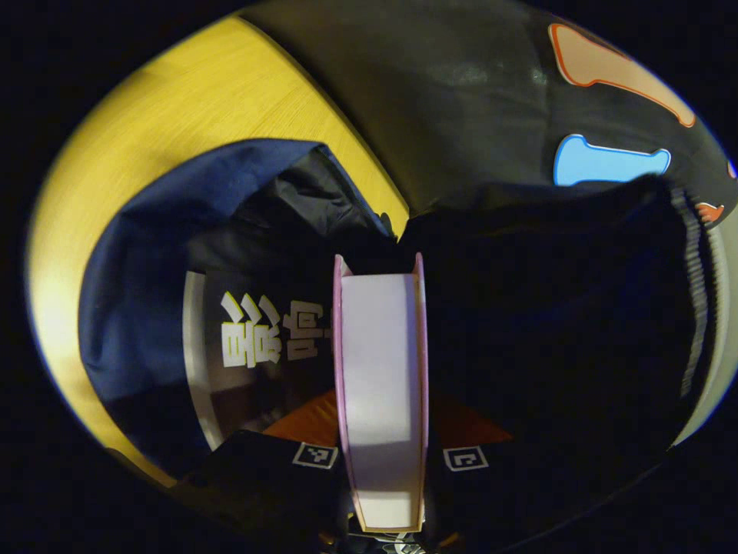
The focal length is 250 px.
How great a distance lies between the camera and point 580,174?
0.28 meters

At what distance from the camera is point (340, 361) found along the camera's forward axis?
9.5cm

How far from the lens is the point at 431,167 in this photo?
0.40 meters

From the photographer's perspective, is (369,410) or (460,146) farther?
(460,146)

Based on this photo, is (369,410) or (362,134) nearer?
(369,410)

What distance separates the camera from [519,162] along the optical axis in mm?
319

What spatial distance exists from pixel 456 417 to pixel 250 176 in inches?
6.24

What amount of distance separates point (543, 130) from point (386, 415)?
423 mm

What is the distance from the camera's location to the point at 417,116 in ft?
0.94

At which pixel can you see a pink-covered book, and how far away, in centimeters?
(380, 369), 9.2 centimeters

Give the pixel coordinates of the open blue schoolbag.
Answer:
(138,285)

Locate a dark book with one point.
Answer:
(261,338)

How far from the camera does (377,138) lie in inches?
13.91

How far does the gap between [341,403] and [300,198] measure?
0.443 feet

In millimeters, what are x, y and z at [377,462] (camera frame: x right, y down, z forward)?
(1, 90, 76)

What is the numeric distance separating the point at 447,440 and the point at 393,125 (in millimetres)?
421

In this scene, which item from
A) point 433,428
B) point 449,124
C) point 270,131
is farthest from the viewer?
point 449,124

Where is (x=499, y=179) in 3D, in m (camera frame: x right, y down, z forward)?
(0.239, -0.210, 0.381)

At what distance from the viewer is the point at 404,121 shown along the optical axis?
0.989 ft

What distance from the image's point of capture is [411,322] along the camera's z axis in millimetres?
96
